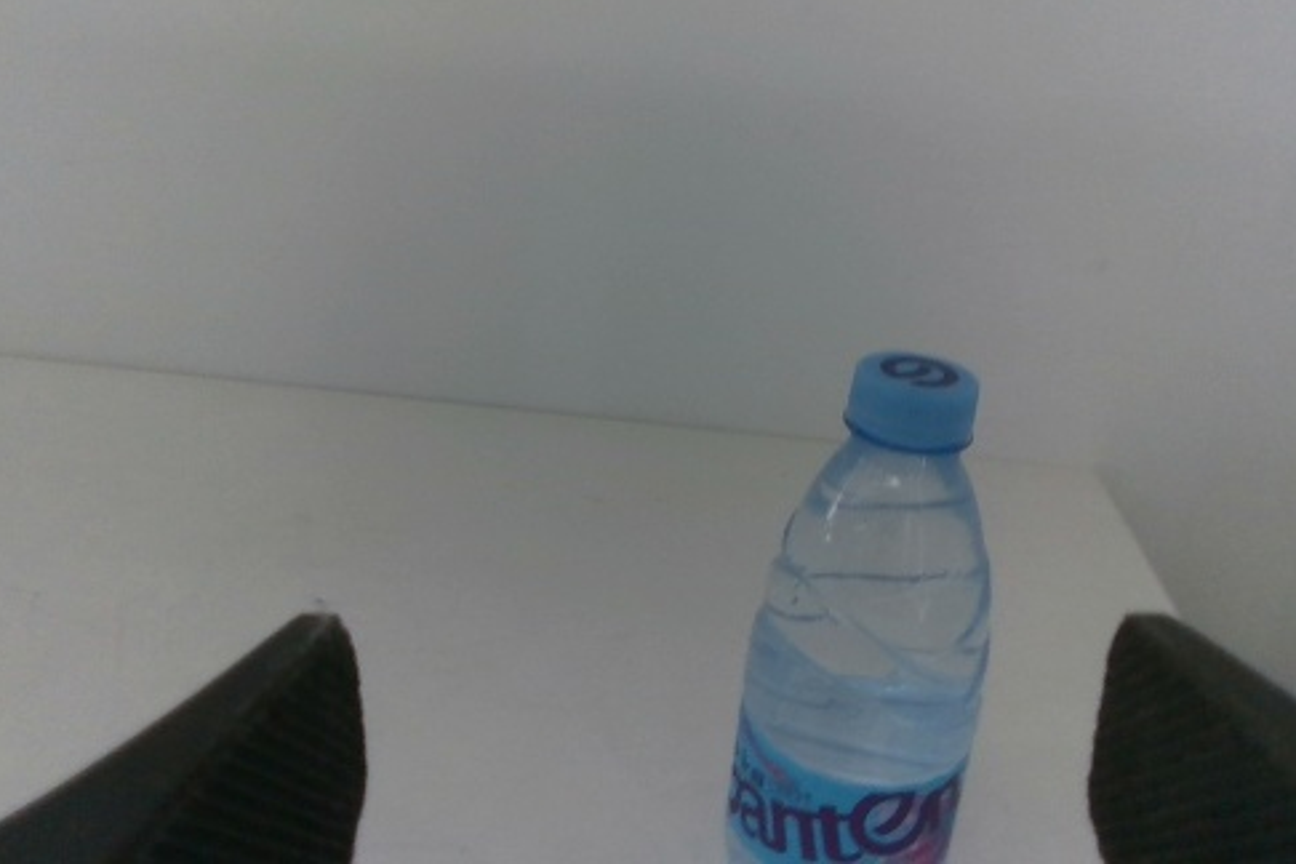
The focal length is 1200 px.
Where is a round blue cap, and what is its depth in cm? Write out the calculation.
Pixel: (913, 388)
Edge pixels: (852, 392), (975, 413)
Span in pixels = √((975 - 852)² + (413 - 392)²) = 125 px
Physical span ≈ 3.0 cm
Distance from the camera = focal length × physical span / span in pixels = 1200 × 3.0 / 125 = 28.8 cm
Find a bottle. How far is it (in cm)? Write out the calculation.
Pixel: (865, 668)
Edge pixels: (764, 600), (988, 632)
Span in pixels = √((988 - 764)² + (632 - 600)²) = 226 px
Physical span ≈ 5.9 cm
Distance from the camera = focal length × physical span / span in pixels = 1200 × 5.9 / 226 = 31.3 cm
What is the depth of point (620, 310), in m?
0.642
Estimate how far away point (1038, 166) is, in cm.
59.5
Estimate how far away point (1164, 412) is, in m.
0.644
